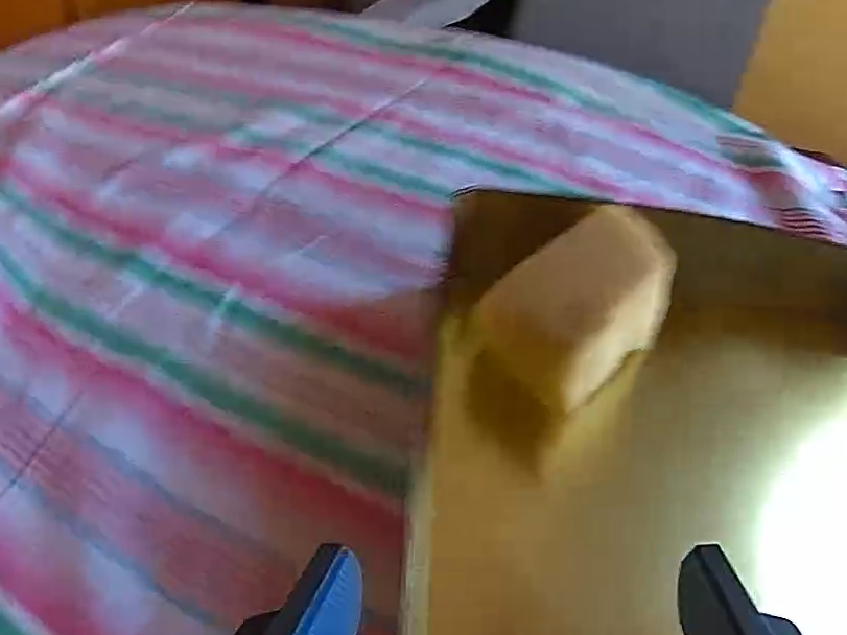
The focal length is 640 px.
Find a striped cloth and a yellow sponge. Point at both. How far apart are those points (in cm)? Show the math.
Striped cloth: at (111, 307), depth ≈ 26.7 cm
Yellow sponge: at (586, 302), depth ≈ 24.8 cm
Difference across the image ≈ 22.5 cm
Depth difference = 26.7 - 24.8 = 1.9 cm
Distance = √(difference across the image² + depth difference²) = √(22.5² + 1.9²) = 22.6 cm
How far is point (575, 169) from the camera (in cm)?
40.0
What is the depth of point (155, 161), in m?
0.350
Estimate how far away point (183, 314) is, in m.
0.272
